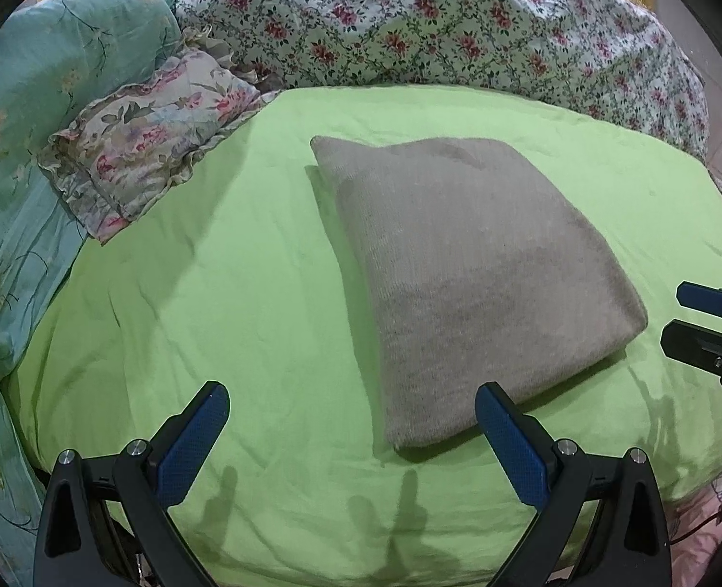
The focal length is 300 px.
Please tell me the depth of the frilled floral pillow at <151, 143> as seen from the camera.
1) 13.7 in
2) 24.7 in

1

quick q: the green bedsheet at <243, 283> farther from cam than the grey-beige knitted sweater at <468, 273>?
1) No
2) Yes

2

How far off is point <385, 108> from whoever took this picture?
1) 44.9 in
2) 10.4 in
3) 16.9 in
4) 27.5 in

3

Which would the camera see as farther away: point <291, 347> or point <554, 376>?
1) point <291, 347>
2) point <554, 376>

1

How far into the scene is point <335, 446>, counting from the camera?
1) 30.0 in
2) 61.4 in
3) 7.2 in
4) 14.7 in

3

Depth estimate for point <453, 301>, please.
1) 2.0 in
2) 7.3 in
3) 3.8 in
4) 14.2 in

2

